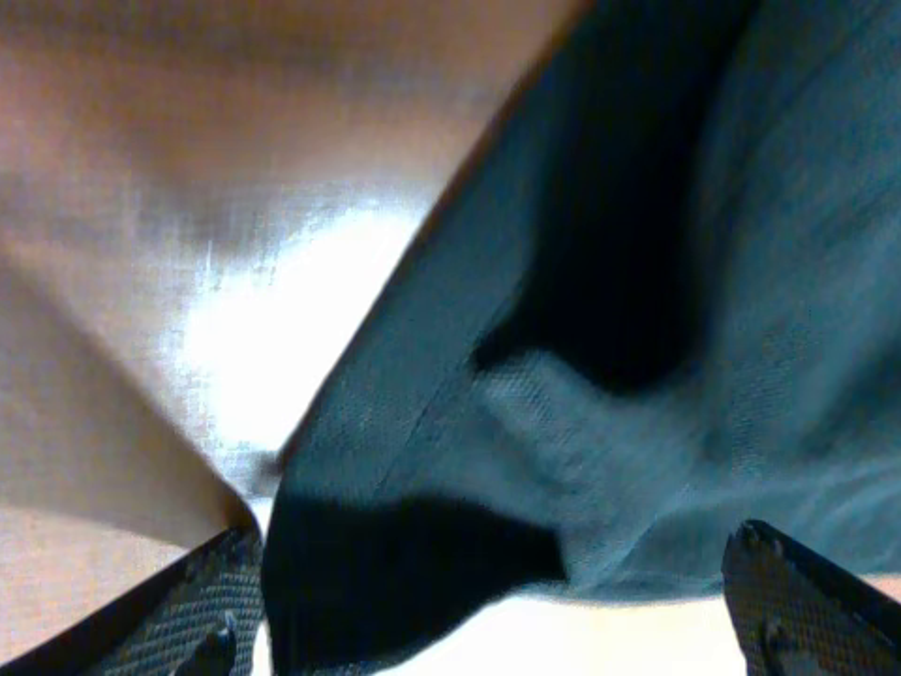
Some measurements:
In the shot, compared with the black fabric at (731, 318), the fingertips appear lower.
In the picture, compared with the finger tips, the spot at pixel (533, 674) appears lower.
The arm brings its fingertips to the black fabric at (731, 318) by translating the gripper 3.6 cm to the right, 3.4 cm up and 1.3 cm forward.
